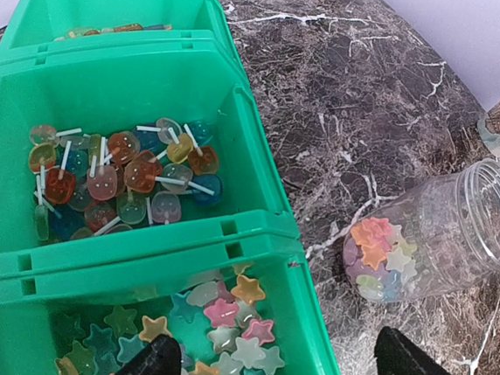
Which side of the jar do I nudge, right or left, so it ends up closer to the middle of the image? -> right
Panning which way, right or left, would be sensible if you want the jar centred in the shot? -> right
